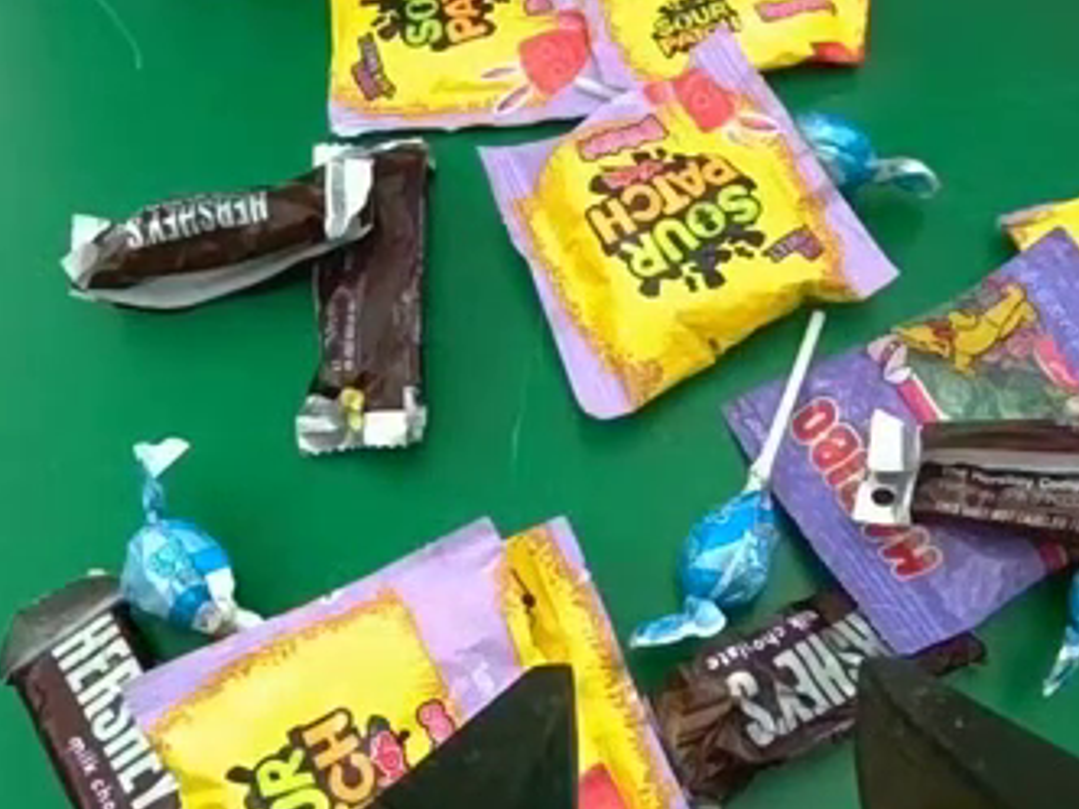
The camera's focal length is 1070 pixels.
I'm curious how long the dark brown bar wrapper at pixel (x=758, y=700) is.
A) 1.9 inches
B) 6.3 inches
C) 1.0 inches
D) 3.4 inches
A
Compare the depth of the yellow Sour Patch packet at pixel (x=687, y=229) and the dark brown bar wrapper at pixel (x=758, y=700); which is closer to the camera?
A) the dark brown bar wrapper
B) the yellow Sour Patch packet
A
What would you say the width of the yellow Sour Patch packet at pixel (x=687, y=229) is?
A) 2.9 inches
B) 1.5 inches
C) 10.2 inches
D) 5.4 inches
A
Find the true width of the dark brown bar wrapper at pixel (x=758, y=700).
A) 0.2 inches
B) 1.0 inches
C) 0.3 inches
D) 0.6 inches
B
